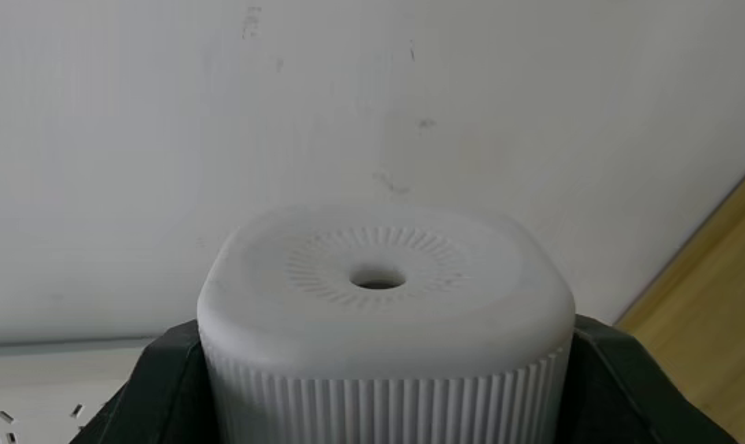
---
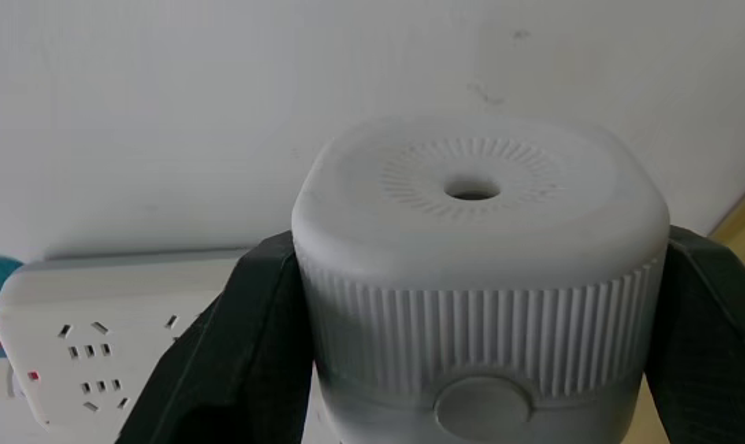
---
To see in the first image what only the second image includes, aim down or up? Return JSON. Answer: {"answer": "down"}
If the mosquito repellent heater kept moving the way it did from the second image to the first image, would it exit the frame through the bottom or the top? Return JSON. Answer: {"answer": "the bottom"}
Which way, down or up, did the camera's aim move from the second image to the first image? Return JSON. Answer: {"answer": "up"}
